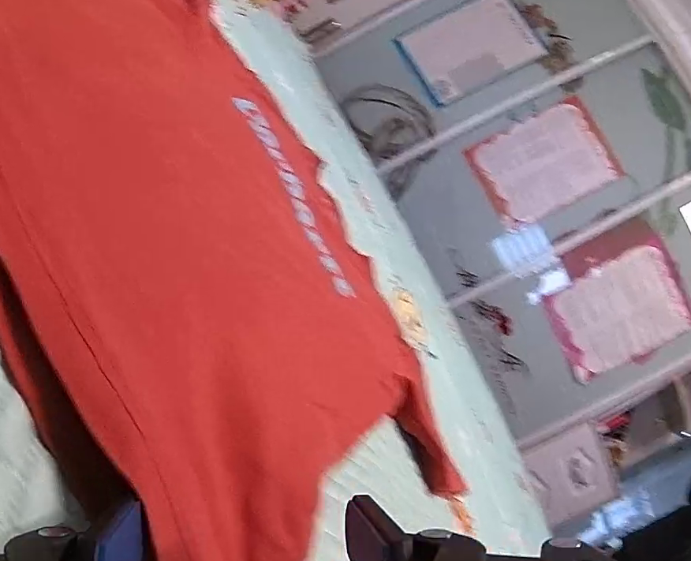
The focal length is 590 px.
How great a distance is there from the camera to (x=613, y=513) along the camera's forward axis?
242.2 cm

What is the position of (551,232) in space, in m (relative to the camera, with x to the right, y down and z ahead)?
(0.900, -0.227, 2.457)

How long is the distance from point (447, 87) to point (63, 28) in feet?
8.258

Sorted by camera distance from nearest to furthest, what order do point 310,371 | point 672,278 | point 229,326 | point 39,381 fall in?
1. point 39,381
2. point 229,326
3. point 310,371
4. point 672,278

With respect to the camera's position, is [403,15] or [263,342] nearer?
[263,342]

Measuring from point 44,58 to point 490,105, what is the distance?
254.2 centimetres

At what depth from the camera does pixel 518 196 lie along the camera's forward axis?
8.216ft

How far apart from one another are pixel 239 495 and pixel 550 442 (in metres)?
2.432

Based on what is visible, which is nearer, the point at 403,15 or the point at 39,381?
the point at 39,381

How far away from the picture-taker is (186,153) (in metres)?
0.344

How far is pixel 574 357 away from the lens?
2.382 meters

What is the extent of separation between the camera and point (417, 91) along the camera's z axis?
2.622 metres

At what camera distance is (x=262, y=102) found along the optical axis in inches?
26.37

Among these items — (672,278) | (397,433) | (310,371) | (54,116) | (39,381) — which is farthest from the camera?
(672,278)

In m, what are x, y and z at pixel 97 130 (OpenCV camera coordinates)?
(-0.110, -0.072, 0.247)

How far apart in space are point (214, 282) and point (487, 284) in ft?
7.635

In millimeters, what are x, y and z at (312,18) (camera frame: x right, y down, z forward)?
(-101, -1100, 2295)

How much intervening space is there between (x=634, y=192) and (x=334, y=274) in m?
2.271

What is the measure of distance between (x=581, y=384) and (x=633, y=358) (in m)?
0.260

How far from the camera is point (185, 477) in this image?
0.573 feet

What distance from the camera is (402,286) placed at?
94.6 cm

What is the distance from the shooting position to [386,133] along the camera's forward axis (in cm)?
265.1

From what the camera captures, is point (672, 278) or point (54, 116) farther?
point (672, 278)
